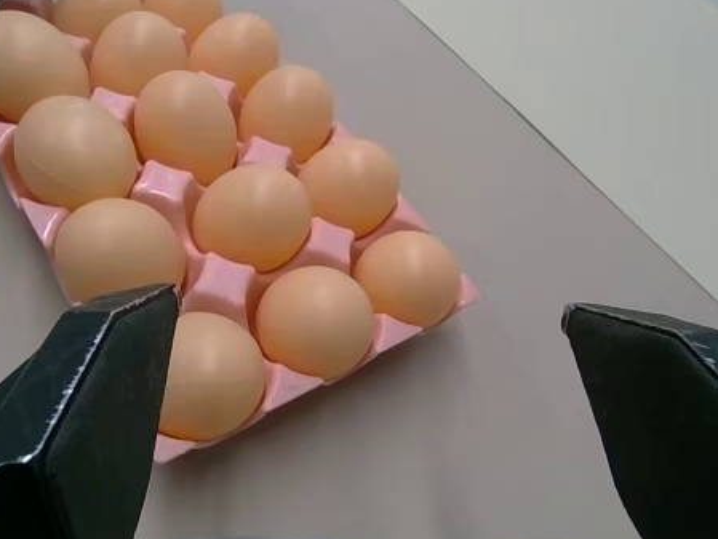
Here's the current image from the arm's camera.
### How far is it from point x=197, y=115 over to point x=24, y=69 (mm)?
66

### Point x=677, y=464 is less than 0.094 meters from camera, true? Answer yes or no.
yes

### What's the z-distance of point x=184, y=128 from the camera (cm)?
24.0

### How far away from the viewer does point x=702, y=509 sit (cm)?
7.0

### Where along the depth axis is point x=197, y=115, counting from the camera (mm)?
243

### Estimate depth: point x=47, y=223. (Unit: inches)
8.1

